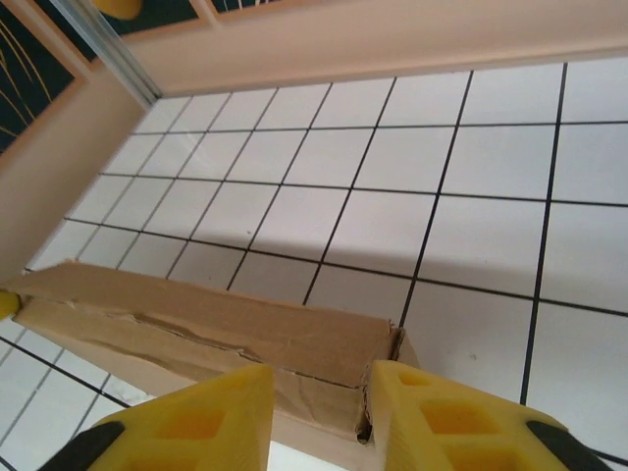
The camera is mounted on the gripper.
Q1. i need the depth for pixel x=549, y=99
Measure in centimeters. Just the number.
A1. 41.4

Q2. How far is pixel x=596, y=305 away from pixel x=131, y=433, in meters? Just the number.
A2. 0.336

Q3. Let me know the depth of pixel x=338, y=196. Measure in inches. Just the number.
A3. 17.8

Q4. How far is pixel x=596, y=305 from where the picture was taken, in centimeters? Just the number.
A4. 29.2

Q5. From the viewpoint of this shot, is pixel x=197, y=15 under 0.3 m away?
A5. No.

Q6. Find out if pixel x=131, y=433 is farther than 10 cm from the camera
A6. No.

